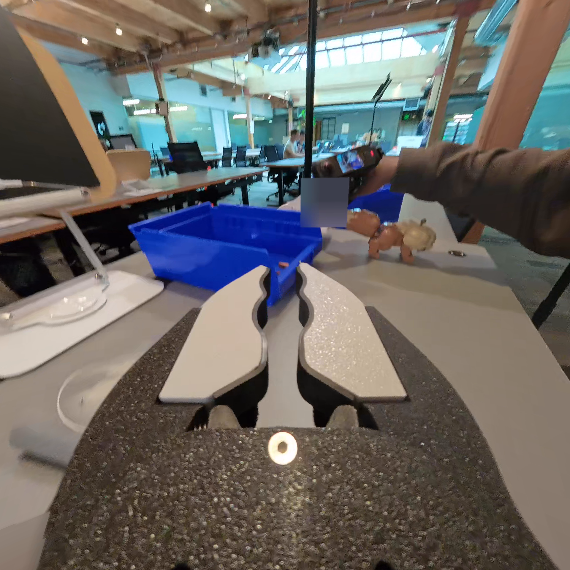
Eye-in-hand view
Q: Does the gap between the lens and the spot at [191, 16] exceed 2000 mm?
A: yes
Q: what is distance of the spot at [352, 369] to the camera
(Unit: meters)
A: 0.071 m from the camera.
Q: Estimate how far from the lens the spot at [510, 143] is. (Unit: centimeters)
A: It's roughly 126.3 cm from the lens.
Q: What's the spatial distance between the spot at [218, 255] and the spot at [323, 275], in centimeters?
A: I'd say 27.2 cm.
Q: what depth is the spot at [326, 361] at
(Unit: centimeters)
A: 7.3 cm from the camera.
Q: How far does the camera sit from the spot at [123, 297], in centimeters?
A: 40.4 cm from the camera.
